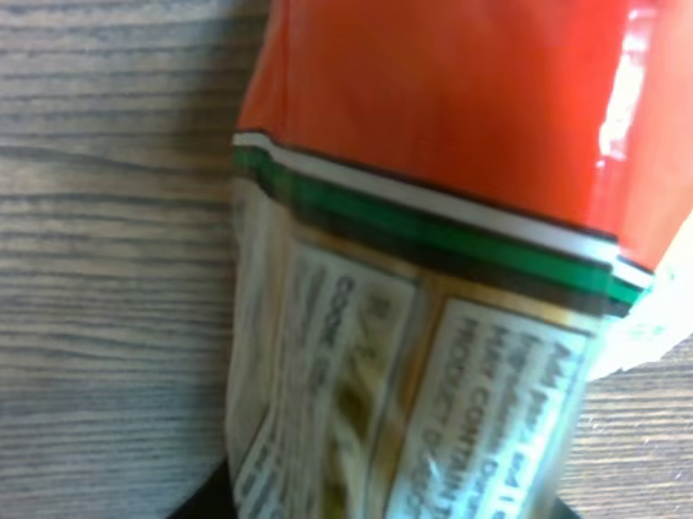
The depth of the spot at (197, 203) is 0.139 meters.
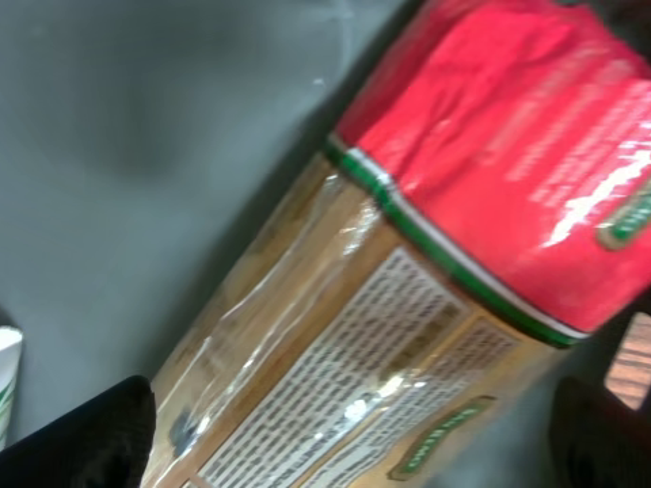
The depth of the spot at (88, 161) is 0.129 meters.
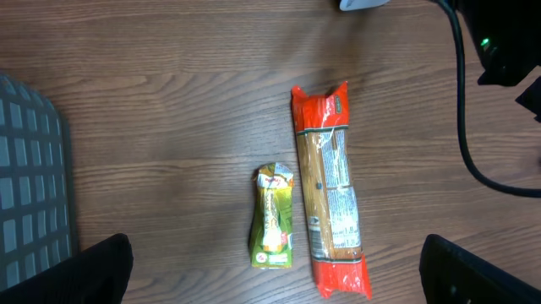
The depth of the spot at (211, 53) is 0.401 meters.
